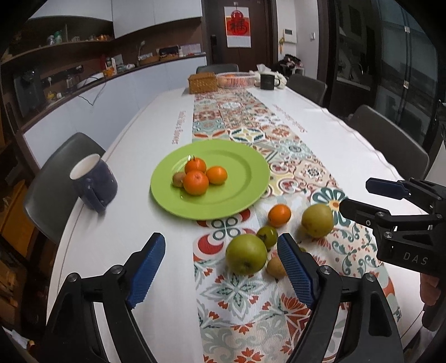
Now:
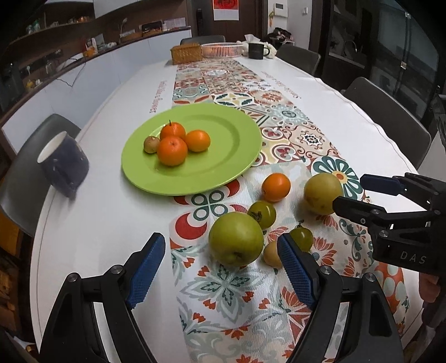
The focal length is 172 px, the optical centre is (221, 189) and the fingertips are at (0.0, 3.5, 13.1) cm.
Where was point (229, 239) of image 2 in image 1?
[240, 252]
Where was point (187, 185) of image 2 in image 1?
[208, 211]
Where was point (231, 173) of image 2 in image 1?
[244, 203]
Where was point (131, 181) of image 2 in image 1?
[161, 205]
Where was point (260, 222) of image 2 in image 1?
[265, 241]
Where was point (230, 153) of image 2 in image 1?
[243, 186]
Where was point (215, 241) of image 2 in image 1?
[230, 255]
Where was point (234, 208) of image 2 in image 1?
[246, 231]
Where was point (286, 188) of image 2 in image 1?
[287, 216]
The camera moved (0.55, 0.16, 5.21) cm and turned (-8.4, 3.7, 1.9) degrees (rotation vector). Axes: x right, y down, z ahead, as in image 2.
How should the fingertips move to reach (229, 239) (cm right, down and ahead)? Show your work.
Same point in image 1: (240, 252)
Lens distortion: too large to triangulate
Depth by eye ≈ 12.9 cm
Right of the camera = (x - centre x) · depth / focal length = (229 - 221) · 12.9 / 172 = 0.6 cm
Down from the camera = (y - centre y) · depth / focal length = (239 - 189) · 12.9 / 172 = 3.8 cm
From the fingertips = (right, down, depth) - fingertips = (0.6, 3.8, 12.9) - (0.0, 3.5, 13.1) = (0.6, 0.3, -0.2) cm
Between the fingers? yes
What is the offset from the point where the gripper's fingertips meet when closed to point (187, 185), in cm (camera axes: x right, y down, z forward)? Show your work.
Same point in image 1: (208, 211)
Lens distortion: too large to triangulate
Depth by eye ≈ 19.6 cm
Right of the camera = (x - centre x) · depth / focal length = (187 - 221) · 19.6 / 172 = -3.9 cm
Down from the camera = (y - centre y) · depth / focal length = (185 - 189) · 19.6 / 172 = -0.5 cm
From the fingertips = (right, down, depth) - fingertips = (-3.9, -0.5, 19.6) - (0.0, 3.5, 13.1) = (-3.9, -4.0, 6.5) cm
Between the fingers? no
